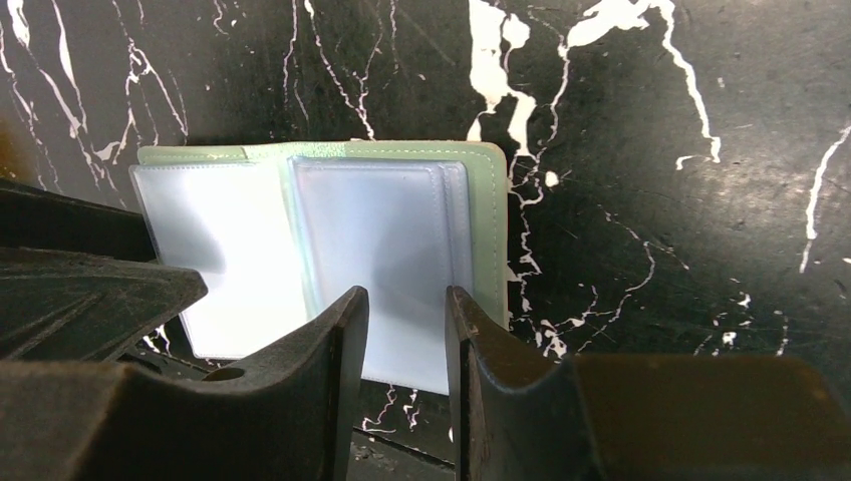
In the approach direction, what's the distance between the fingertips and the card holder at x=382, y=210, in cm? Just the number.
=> 2.3
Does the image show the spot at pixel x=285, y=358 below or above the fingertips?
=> below
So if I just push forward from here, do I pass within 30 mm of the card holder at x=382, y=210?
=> yes
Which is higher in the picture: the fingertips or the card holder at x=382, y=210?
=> the card holder at x=382, y=210
